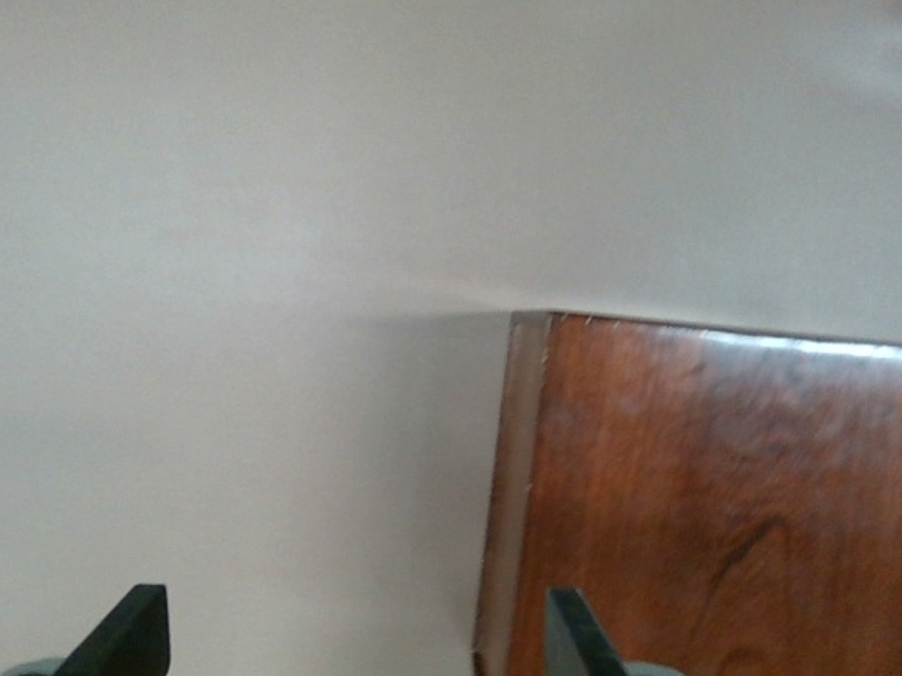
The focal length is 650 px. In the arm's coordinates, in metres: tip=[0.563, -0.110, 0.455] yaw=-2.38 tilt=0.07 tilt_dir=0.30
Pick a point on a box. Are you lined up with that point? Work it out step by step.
Box: at (723, 539)
Going straight down, the gripper lands at: (417, 415)
Gap right in the picture ≈ 0.200 m
Gap up in the picture ≈ -0.057 m
Picture right, in the arm's axes = (cos(yaw), sin(yaw)) = (cos(-2.38), sin(-2.38)) = (-0.724, -0.690)
Picture up, in the arm's axes = (-sin(yaw), cos(yaw)) = (0.690, -0.724)
Move = gap right × picture right + gap up × picture up = 0.200 × (-0.724, -0.690) + (-0.057) × (0.690, -0.724) = (-0.184, -0.097) m
Target = tip + move = (0.563, -0.110) + (-0.184, -0.097) = (0.379, -0.207) m
Length of the move = √((-0.184)² + (-0.097)²) = 0.208 m
Lined up (within 0.02 m)? 0.208 ≥ 0.02, so no
